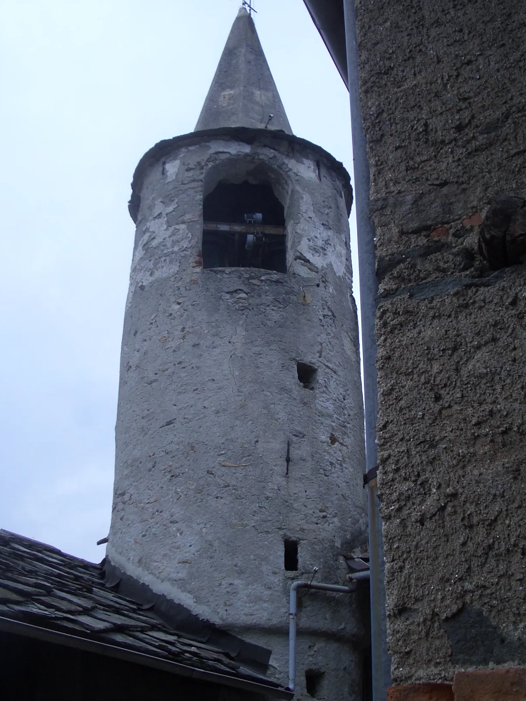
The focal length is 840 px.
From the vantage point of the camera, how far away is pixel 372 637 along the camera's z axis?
316 cm

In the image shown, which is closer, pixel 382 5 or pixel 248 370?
pixel 382 5

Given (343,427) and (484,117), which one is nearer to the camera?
(484,117)

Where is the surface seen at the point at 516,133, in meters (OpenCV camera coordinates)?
(0.67, -0.57, 2.22)

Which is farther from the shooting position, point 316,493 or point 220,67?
point 220,67

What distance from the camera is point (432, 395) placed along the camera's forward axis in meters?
1.97

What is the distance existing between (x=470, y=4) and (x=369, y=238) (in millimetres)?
760

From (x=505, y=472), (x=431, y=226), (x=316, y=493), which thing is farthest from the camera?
(x=316, y=493)

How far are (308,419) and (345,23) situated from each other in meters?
5.12

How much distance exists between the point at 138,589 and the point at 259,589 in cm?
108

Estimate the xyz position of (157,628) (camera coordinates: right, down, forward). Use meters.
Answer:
(-0.79, 2.08, 6.18)

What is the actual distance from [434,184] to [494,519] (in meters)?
0.94

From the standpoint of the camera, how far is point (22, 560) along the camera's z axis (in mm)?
6040

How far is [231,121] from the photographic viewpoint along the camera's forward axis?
10000 millimetres

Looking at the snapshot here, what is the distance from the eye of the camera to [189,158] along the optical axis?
932 cm

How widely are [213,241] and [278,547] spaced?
374 centimetres

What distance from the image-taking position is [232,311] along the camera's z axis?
8097 mm

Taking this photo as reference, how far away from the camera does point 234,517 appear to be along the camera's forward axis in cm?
707

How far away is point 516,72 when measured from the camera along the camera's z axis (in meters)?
2.31

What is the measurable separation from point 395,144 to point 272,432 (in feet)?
17.4

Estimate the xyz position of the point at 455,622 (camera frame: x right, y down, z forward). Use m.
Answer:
(0.40, 0.56, 1.72)

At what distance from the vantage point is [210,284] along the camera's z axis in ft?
27.1

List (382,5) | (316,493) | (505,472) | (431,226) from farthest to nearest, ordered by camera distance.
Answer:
(316,493)
(382,5)
(431,226)
(505,472)
